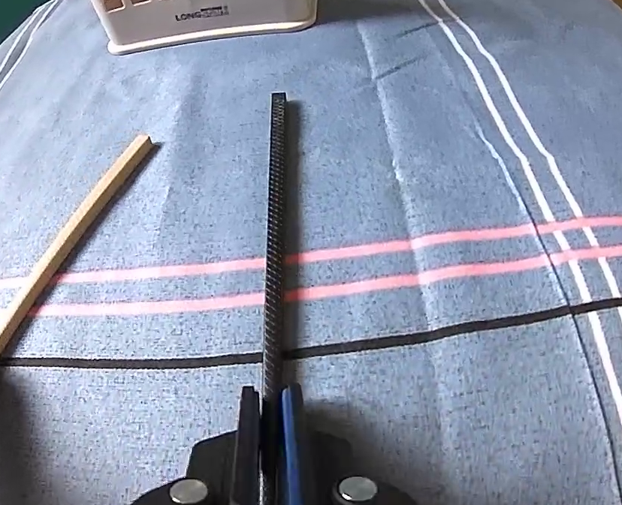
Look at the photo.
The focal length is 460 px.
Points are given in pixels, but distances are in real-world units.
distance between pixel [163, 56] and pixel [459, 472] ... 264 millimetres
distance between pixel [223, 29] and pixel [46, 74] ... 127 millimetres
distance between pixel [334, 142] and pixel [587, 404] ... 141 millimetres
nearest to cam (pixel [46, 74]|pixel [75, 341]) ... pixel [75, 341]
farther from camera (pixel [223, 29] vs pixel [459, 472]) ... pixel [223, 29]
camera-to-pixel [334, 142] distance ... 194 millimetres
